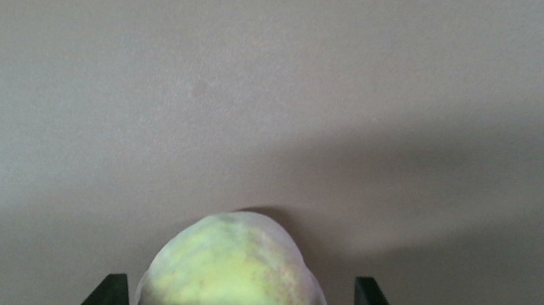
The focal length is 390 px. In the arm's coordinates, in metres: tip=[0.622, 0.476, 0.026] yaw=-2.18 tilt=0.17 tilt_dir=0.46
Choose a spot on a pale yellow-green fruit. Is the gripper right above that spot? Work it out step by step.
Pale yellow-green fruit: at (233, 304)
Going straight down, the gripper lands at: (244, 285)
Gap right in the picture ≈ 0.003 m
Gap up in the picture ≈ 0.007 m, ignoring height (the point only appears below the landing spot because of the viewpoint)
Picture right, in the arm's axes = (cos(yaw), sin(yaw)) = (cos(-2.18), sin(-2.18)) = (-0.572, -0.820)
Picture up, in the arm's axes = (-sin(yaw), cos(yaw)) = (0.820, -0.572)
Move = gap right × picture right + gap up × picture up = 0.003 × (-0.572, -0.820) + 0.007 × (0.820, -0.572) = (0.004, -0.006) m
Goal = tip + move = (0.622, 0.476) + (0.004, -0.006) = (0.626, 0.470) m
Length of the move = √(0.004² + (-0.006)²) = 0.007 m
Lined up (within 0.02 m)? 0.007 < 0.02, so yes
